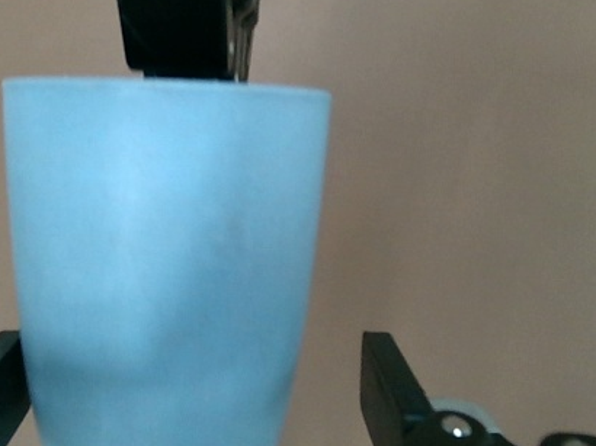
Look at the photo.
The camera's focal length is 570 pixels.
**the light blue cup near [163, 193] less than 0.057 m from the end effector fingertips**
Nope.

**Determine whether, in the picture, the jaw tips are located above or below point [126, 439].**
Above.

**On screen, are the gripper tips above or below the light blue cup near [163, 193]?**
Below.

